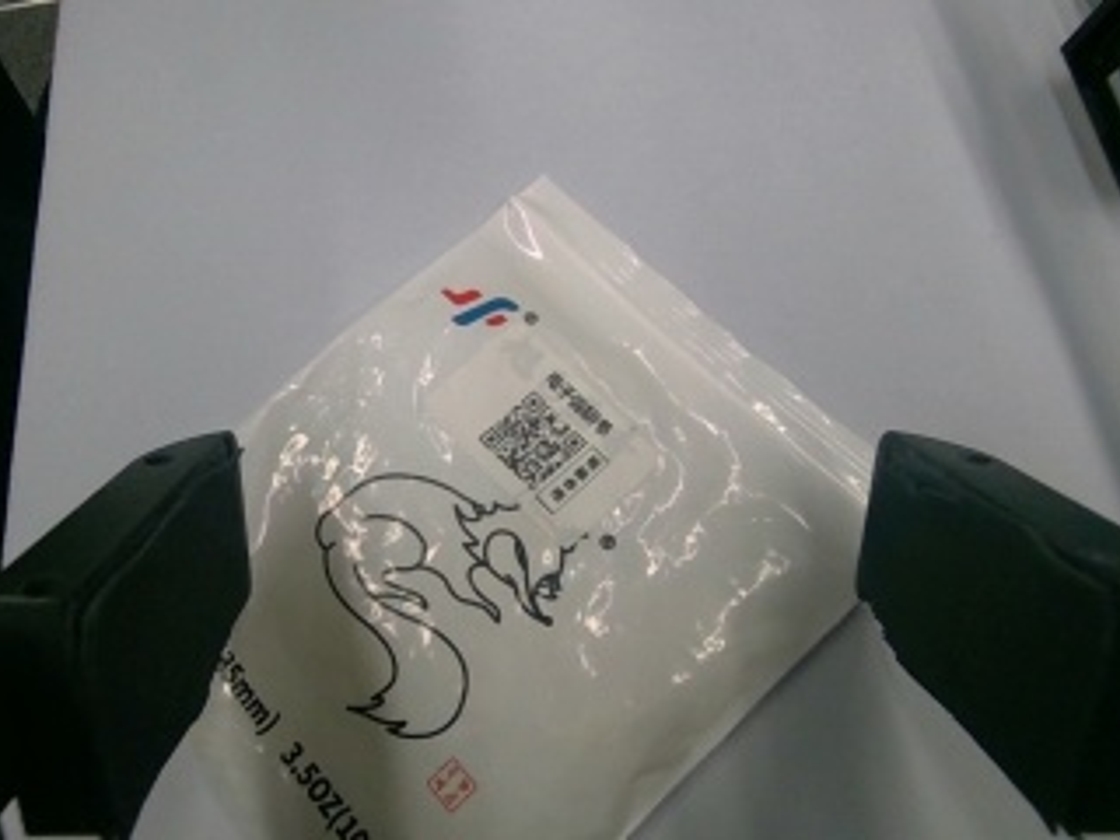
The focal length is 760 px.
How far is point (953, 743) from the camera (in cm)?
9.6
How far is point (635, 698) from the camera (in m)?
0.10
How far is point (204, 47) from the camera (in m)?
0.14
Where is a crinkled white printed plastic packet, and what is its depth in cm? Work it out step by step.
Location: (554, 495)
Opposite edges: (290, 385), (688, 769)
Apparent span = sqrt((688 - 290)^2 + (769 - 385)^2) = 553 px
True span: about 7.8 cm
Depth = focal length * true span / apparent span = 760 * 7.8 / 553 = 10.7 cm
